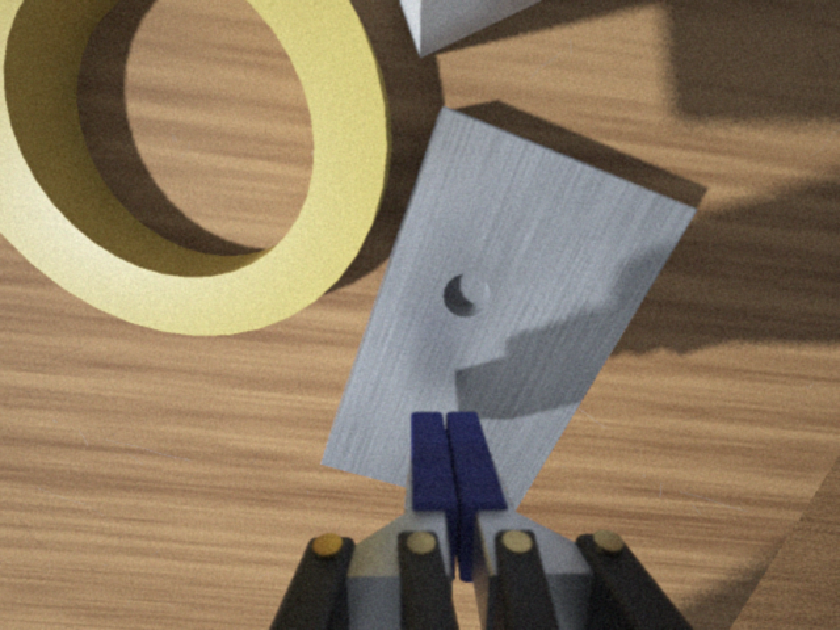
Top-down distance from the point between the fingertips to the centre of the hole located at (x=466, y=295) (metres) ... 0.04 meters
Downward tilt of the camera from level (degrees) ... 67 deg
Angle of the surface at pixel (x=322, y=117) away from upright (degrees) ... 90 deg
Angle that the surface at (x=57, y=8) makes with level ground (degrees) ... 90 deg
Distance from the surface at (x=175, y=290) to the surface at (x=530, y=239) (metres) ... 0.10 meters
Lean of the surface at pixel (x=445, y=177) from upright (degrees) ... 90 deg
